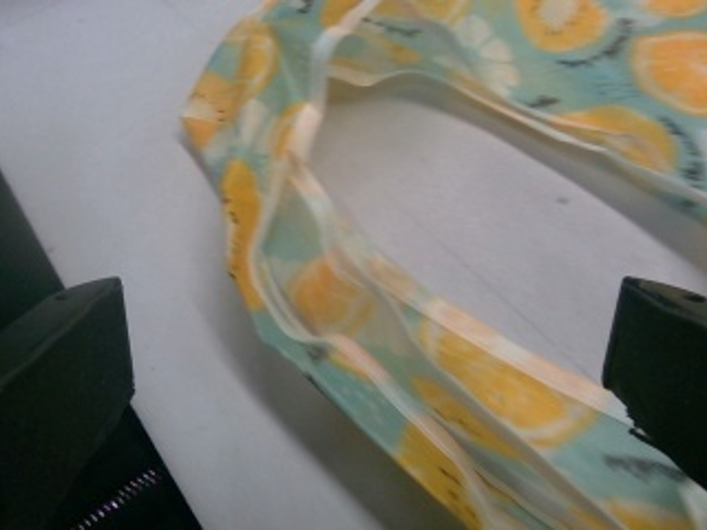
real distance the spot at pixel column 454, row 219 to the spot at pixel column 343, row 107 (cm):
6.8
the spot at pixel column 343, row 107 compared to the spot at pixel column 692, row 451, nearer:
spot at pixel column 692, row 451
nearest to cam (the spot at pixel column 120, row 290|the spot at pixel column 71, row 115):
spot at pixel column 120, row 290
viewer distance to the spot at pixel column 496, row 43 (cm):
21.1
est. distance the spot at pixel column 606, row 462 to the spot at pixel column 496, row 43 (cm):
16.9
